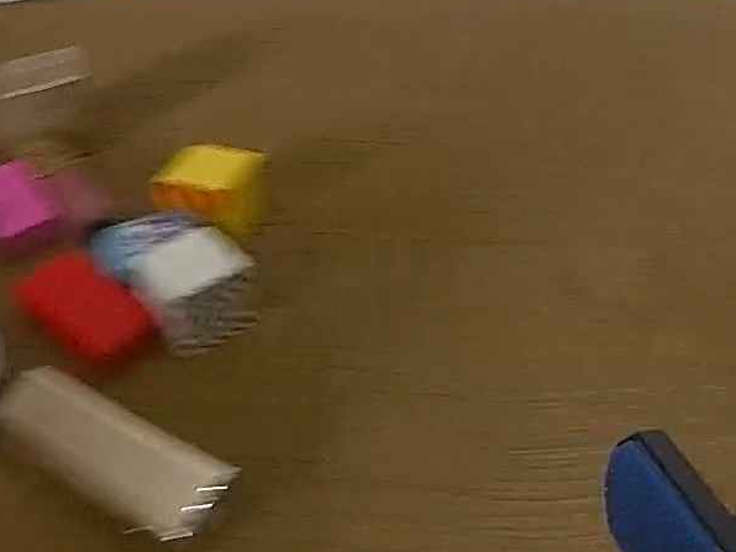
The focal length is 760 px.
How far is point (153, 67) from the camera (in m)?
0.44
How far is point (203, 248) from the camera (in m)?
0.27
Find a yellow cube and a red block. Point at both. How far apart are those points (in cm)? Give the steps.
Yellow cube: pixel (219, 183), depth ≈ 30.1 cm
Red block: pixel (68, 294), depth ≈ 27.7 cm
Gap in the image plane ≈ 7.0 cm
Depth gap = 30.1 − 27.7 = 2.4 cm
Straight-line distance = √(gap in the image plane² + depth gap²) = √(7.0² + 2.4²) = 7.4 cm
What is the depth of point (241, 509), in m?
0.22
